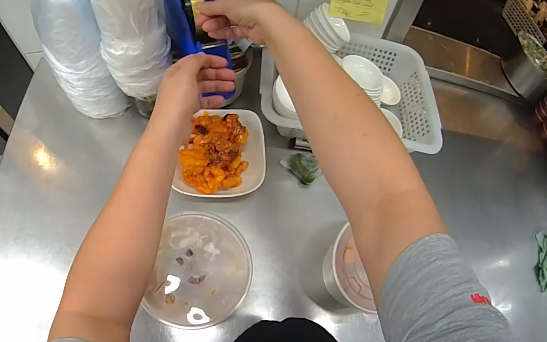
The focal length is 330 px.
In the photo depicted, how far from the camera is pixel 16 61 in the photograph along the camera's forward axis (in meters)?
0.58

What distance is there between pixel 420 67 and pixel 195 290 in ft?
1.80

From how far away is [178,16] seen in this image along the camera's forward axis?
43.5 cm

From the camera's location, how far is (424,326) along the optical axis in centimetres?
17.2

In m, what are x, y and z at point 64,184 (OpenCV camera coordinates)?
(-0.350, 0.020, 0.480)

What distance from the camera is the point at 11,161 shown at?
0.47 m

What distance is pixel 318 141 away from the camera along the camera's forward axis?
0.981 ft

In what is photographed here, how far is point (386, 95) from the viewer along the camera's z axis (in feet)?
2.07

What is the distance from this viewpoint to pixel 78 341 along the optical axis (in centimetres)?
20.0

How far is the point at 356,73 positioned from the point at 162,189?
348 millimetres

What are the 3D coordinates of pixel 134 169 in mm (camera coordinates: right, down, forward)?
(-132, -2, 296)

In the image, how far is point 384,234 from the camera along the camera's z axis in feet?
0.79

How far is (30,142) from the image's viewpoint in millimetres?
493

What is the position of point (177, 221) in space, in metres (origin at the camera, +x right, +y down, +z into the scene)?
(-0.121, 0.065, 0.406)
